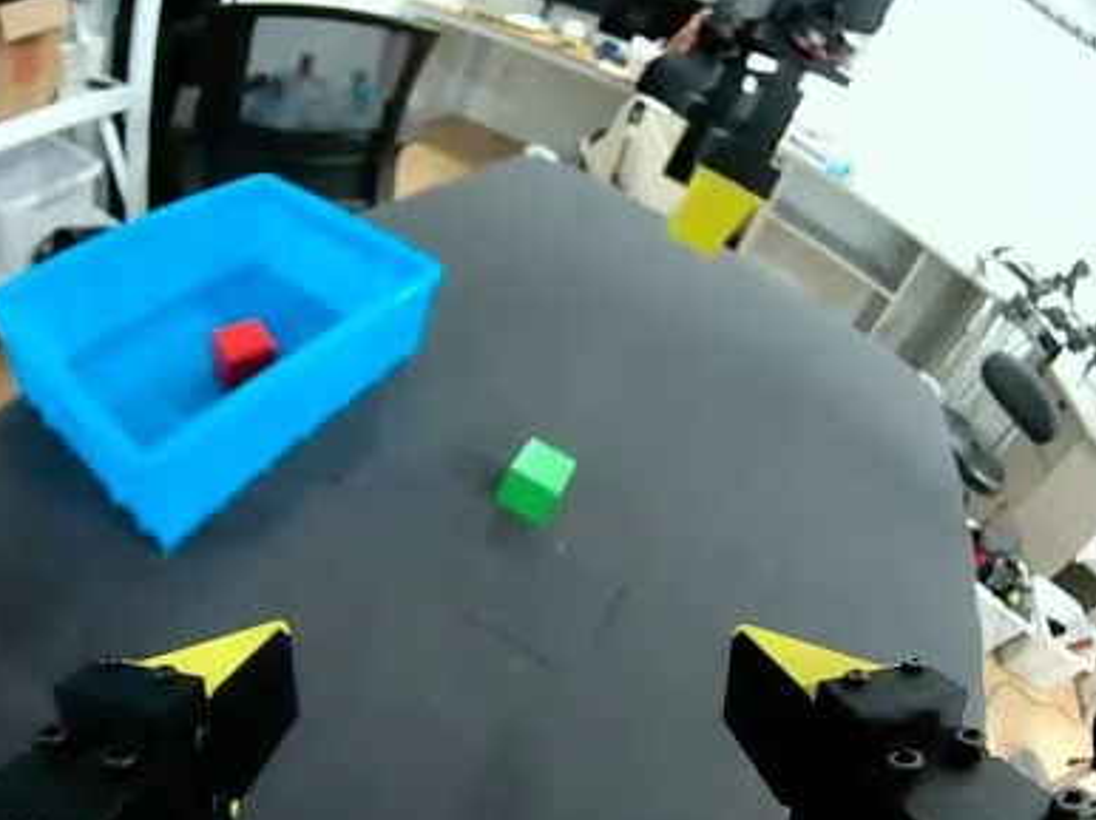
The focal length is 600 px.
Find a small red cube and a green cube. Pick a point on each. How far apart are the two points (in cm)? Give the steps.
Small red cube: pixel (242, 344), depth ≈ 31.5 cm
Green cube: pixel (532, 486), depth ≈ 32.1 cm
Difference across the image ≈ 18.1 cm
Depth difference = 32.1 − 31.5 = 0.6 cm
Straight-line distance = √(difference across the image² + depth difference²) = √(18.1² + 0.6²) = 18.1 cm
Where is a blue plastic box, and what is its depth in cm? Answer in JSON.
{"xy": [103, 327], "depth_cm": 31.1}
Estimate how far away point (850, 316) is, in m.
2.638
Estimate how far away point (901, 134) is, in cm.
225.1
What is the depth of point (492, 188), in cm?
67.4
